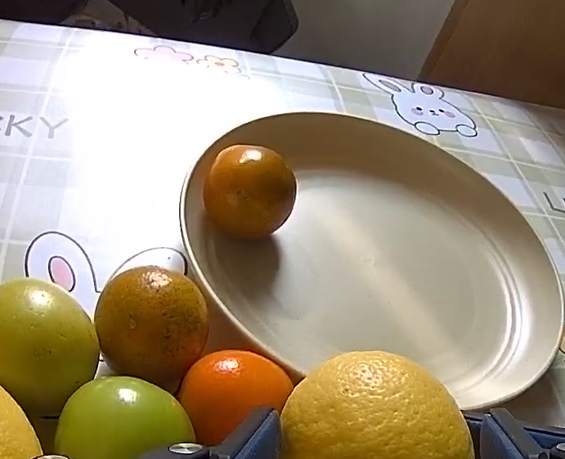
Need the farther of the cream plate seen at (433, 313) and the bright orange seen at (235, 391) from the camera. Answer: Farther: the cream plate
Has the big yellow lemon seen at (380, 432) got more than 30 cm of space between it and the camera? Return a boolean. Answer: false
Camera-to-surface at (233, 94) range? Answer: Around 38.3 cm.
